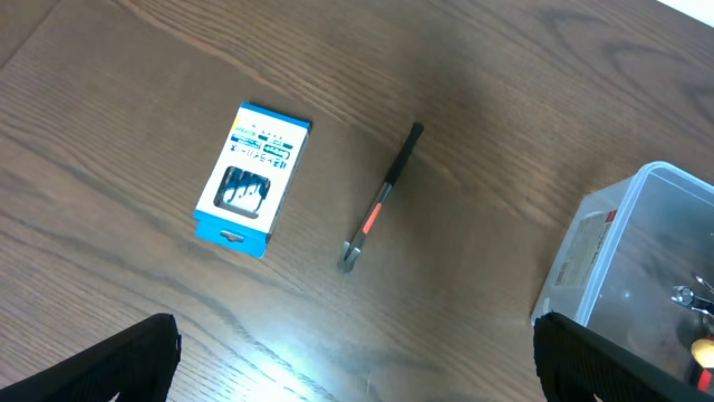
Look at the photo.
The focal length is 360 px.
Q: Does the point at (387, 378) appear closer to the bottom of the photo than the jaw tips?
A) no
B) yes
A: B)
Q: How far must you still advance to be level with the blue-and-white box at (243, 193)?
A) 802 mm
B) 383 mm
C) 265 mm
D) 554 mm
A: C)
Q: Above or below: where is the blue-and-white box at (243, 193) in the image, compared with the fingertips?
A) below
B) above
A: B)
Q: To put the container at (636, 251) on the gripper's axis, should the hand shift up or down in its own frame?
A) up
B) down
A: B)
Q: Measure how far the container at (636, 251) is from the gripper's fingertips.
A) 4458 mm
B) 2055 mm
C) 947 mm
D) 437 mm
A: D)
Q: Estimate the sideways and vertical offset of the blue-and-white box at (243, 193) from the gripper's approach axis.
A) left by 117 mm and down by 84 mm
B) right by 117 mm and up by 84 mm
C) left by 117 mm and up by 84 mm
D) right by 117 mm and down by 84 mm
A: A)
